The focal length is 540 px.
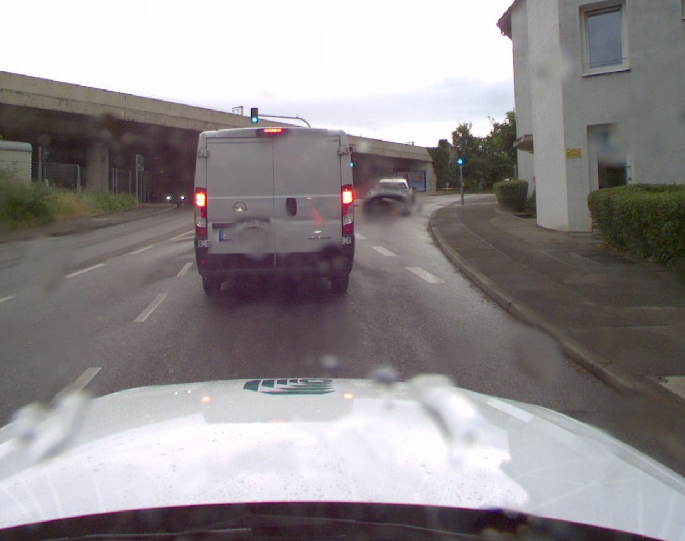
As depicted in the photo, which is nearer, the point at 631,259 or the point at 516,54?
the point at 631,259

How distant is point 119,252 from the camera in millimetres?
11832

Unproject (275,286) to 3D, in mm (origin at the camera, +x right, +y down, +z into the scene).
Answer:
(-866, 174, 6812)

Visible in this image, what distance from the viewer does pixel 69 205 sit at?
71.5 ft

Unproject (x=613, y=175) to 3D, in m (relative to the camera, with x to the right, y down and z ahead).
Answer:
(7.70, -2.83, 16.37)

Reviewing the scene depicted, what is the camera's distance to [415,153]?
6788cm

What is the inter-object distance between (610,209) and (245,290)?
22.7 feet

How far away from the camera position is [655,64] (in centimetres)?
1169

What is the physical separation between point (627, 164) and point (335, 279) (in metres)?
8.51

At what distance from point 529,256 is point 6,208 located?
54.9ft

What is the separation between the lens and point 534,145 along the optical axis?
15473 mm

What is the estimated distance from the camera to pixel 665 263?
341 inches

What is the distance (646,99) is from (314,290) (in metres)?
9.26

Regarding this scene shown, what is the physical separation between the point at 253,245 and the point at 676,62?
1017cm

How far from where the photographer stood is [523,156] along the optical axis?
26.8 meters

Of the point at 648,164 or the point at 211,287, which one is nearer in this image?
the point at 211,287

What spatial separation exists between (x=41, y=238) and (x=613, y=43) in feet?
54.2

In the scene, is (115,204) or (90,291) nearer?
(90,291)

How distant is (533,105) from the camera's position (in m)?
15.3

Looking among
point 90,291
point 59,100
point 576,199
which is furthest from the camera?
point 59,100

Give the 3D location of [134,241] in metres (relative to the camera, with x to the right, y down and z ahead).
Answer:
(-5.79, -0.79, 14.37)

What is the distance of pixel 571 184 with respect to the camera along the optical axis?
42.1 ft

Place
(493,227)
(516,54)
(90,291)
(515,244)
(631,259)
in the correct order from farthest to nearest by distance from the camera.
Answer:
1. (516,54)
2. (493,227)
3. (515,244)
4. (631,259)
5. (90,291)
